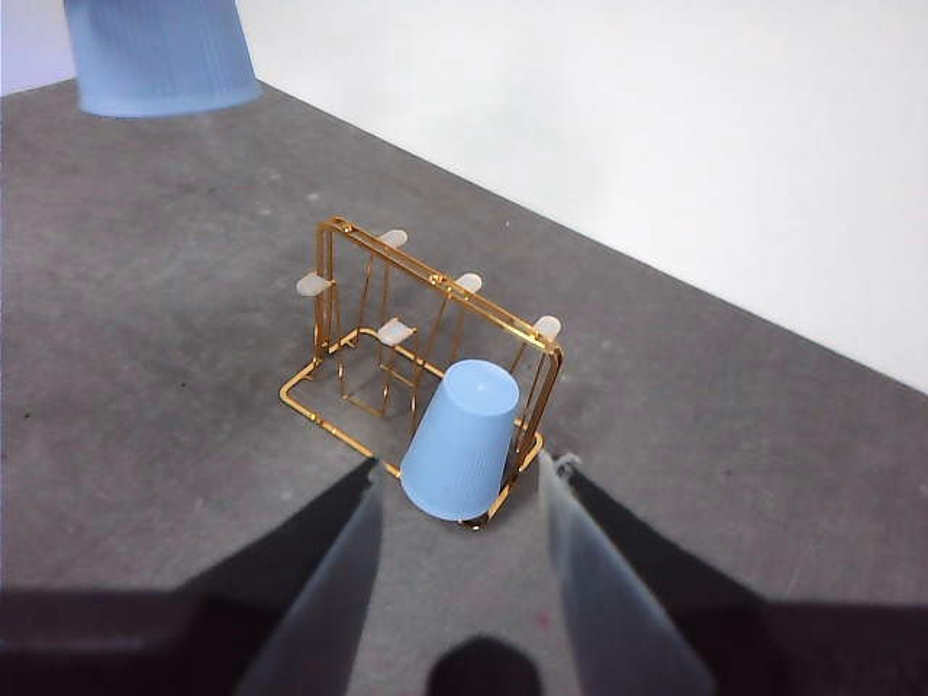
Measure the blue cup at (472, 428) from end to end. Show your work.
Actual size ≈ 12.7 cm
Edges: (432, 515), (501, 368)
Apparent size = √((501 − 432)² + (515 − 368)²) = 162 px
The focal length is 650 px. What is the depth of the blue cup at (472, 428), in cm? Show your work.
Distance from the camera = focal length × actual size ÷ apparent size = 650 × 12.7 ÷ 162 = 51.0 cm
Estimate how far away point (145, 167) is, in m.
0.808
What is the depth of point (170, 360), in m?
0.609
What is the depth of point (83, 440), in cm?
53.3
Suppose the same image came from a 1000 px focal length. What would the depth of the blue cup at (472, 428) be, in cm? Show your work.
Distance from the camera = focal length × actual size ÷ apparent size = 1000 × 12.7 ÷ 162 = 78.4 cm
